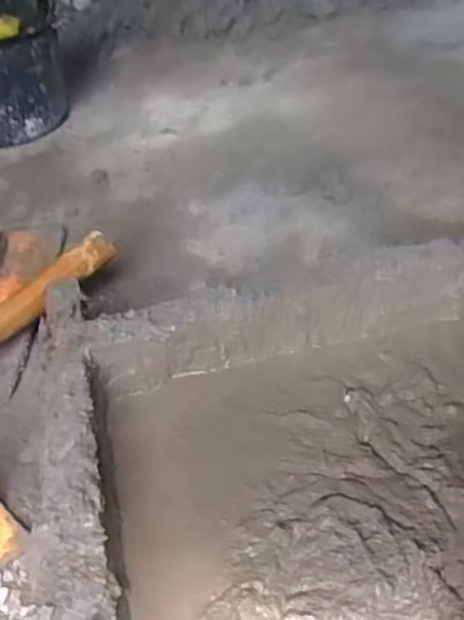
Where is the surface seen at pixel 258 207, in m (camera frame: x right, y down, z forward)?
(0.038, -0.144, 1.028)

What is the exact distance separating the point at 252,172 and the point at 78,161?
29.5 cm

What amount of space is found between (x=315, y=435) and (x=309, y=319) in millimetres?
119

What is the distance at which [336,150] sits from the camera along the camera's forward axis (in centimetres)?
108.4

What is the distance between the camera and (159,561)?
52.0cm

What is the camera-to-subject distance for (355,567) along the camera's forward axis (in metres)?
0.50

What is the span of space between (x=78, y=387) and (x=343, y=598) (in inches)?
10.77

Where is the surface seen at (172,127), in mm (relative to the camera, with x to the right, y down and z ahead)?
(-101, -312, 1278)

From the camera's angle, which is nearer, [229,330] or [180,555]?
[180,555]

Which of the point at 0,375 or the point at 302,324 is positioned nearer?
the point at 302,324

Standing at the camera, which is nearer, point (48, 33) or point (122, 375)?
point (122, 375)

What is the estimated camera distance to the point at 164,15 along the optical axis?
1.67m

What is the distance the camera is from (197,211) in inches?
40.34

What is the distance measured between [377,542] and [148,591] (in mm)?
173

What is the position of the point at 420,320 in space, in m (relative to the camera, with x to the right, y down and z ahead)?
(0.193, 0.011, 0.718)

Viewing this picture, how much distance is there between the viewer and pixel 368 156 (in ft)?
3.51

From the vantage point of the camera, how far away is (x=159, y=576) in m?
0.51

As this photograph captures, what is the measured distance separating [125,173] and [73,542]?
77.8 cm

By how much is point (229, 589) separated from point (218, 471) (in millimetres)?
115

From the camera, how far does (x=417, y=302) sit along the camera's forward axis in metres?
0.68

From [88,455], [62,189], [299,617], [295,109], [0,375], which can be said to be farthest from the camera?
[295,109]

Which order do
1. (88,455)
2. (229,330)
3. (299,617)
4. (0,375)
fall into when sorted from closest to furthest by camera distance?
(299,617)
(88,455)
(229,330)
(0,375)

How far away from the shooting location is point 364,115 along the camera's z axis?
3.925ft
